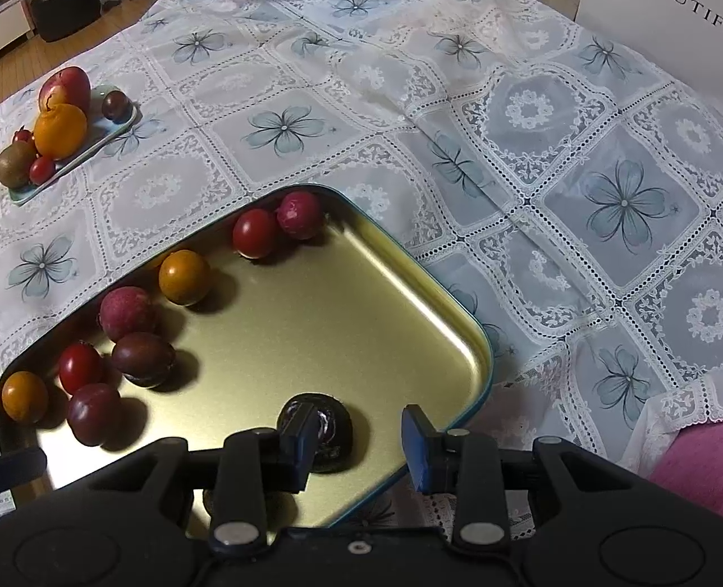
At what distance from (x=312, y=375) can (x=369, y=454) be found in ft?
0.206

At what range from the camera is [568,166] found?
335 millimetres

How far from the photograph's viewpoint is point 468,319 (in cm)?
24.1

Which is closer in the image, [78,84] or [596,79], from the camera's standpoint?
[596,79]

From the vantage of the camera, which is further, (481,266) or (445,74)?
(445,74)

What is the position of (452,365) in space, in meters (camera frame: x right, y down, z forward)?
(0.058, 0.046, 0.261)

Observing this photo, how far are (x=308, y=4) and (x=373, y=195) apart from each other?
474mm

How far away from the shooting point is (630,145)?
0.303m

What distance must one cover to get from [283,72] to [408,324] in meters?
0.351

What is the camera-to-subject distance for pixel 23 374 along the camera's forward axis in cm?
22.1

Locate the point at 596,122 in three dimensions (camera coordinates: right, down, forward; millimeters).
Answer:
(215, -160, 318)

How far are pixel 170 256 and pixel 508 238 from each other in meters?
0.285

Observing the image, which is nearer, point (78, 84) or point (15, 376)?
point (15, 376)

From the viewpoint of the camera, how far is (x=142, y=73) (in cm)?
46.5

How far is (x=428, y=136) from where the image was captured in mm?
398

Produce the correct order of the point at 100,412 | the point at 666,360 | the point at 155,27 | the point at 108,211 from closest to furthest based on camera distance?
the point at 100,412
the point at 666,360
the point at 108,211
the point at 155,27

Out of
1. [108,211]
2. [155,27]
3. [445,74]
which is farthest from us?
[155,27]

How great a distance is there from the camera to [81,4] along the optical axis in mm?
1461

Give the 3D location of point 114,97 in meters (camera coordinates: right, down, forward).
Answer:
(-0.297, -0.241, 0.403)

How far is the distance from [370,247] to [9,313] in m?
0.321

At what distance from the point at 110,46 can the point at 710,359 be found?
96.8 centimetres

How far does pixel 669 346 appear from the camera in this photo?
0.994 ft

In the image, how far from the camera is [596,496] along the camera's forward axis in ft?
0.194
